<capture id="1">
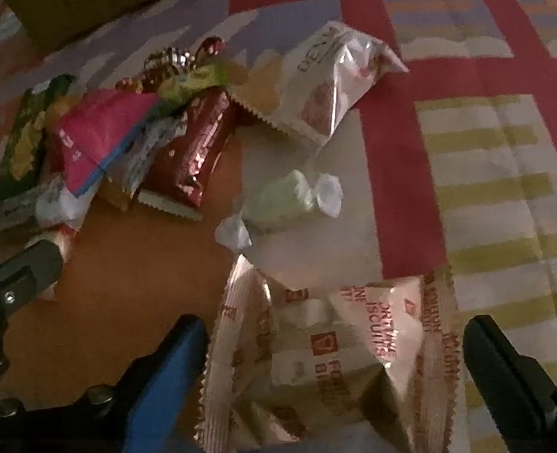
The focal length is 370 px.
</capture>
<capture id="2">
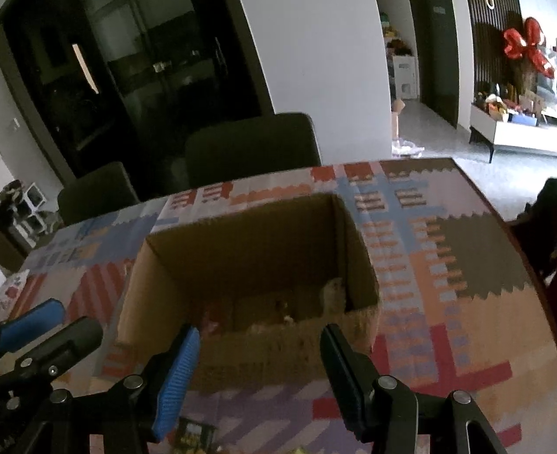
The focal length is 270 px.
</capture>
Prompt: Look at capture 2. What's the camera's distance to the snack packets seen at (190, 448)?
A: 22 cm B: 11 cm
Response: A

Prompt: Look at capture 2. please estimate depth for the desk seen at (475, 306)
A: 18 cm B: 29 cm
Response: B

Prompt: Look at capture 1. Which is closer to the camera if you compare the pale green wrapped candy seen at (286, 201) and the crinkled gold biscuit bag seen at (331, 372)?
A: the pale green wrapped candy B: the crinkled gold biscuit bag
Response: B

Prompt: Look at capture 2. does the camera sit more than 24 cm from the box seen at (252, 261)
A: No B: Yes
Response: B

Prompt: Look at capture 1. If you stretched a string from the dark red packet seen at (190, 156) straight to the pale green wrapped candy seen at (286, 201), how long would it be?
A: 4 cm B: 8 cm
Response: A

